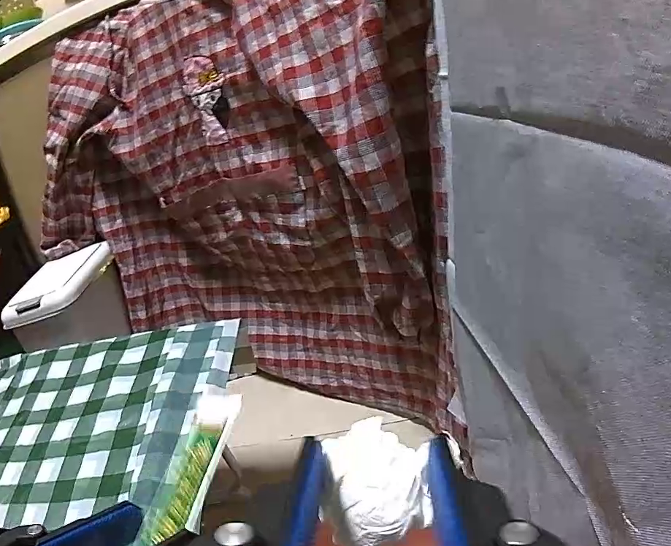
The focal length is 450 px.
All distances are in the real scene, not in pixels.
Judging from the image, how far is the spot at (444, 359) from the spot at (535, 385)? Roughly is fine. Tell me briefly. 29 centimeters
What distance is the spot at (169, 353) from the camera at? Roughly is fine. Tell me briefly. Depth: 49 centimeters.
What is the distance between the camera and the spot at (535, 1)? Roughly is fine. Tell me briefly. Somewhere near 18 centimeters.
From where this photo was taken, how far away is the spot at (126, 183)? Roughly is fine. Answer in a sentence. I'd estimate 79 centimeters.
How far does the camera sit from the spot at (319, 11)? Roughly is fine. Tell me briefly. Maybe 44 centimeters.
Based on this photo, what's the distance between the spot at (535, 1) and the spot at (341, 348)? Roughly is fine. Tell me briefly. roughly 64 centimeters
